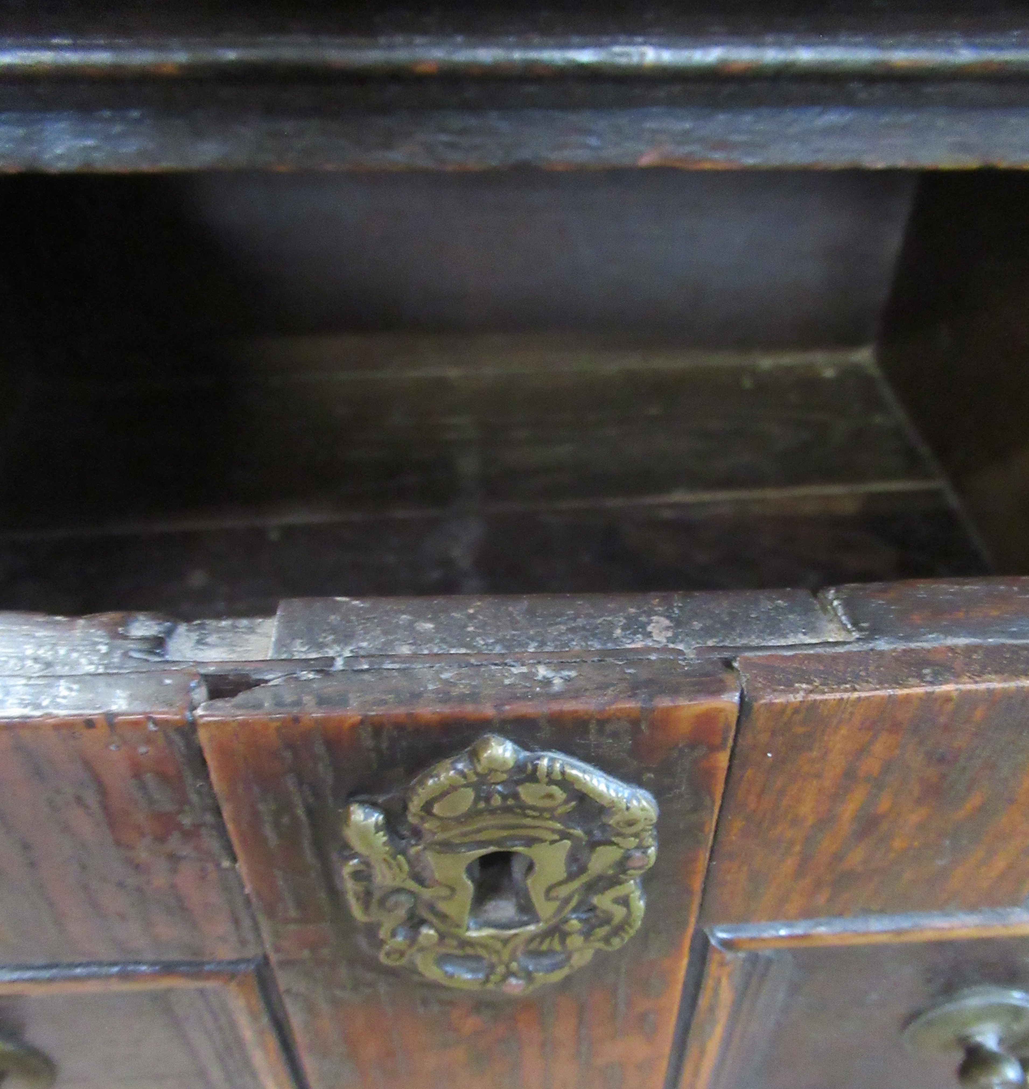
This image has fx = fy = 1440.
longer object the wooden plank at pixel (546, 625) vs the keyhole - the wooden plank
the decorative brass keyhole plate breadth - 5.1 cm
point-to-point distance the decorative brass keyhole plate at pixel (502, 867)–the keyhole at pixel (501, 891) - 0.4 cm
the keyhole aperture needed - 0.9 cm
